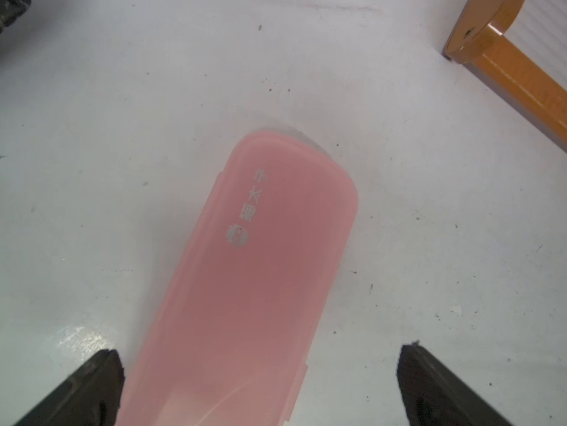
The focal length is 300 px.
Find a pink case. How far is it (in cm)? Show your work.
Position in the image: (214, 382)
Edge pixels: (170, 283), (310, 344)
Span in pixels = sqrt((310 - 170)^2 + (344 - 283)^2) = 153 px
Real span: about 8.0 cm
Distance = focal length * real span / span in pixels = 300 * 8.0 / 153 = 15.7 cm
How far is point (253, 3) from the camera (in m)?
0.174
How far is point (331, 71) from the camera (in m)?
0.179
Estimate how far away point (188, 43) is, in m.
0.164
